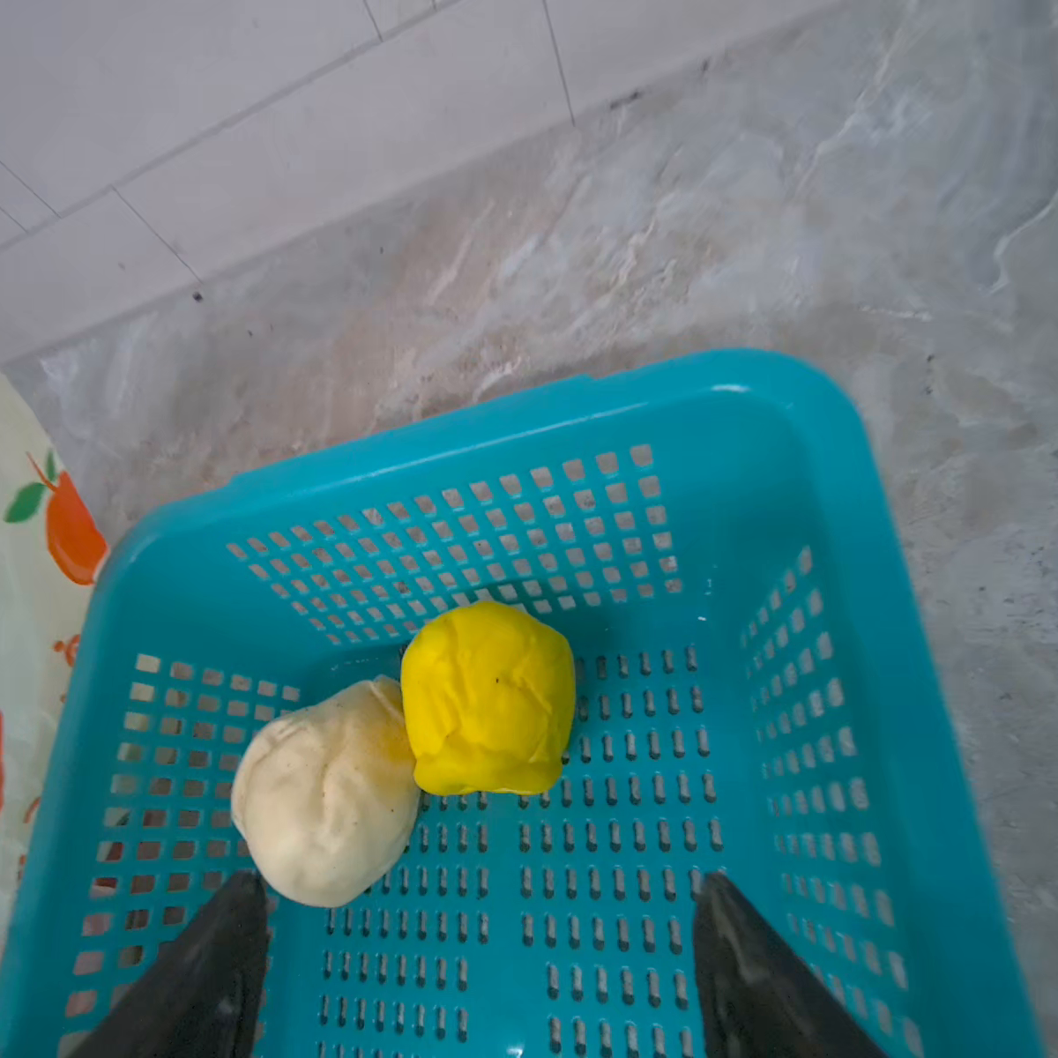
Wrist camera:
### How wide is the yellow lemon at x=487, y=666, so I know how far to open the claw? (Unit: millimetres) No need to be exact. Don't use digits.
Sixty millimetres

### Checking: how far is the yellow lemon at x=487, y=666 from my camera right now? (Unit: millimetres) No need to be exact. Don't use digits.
Two hundred one millimetres

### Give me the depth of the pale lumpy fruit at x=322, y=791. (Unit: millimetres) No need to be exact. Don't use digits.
Two hundred thirteen millimetres

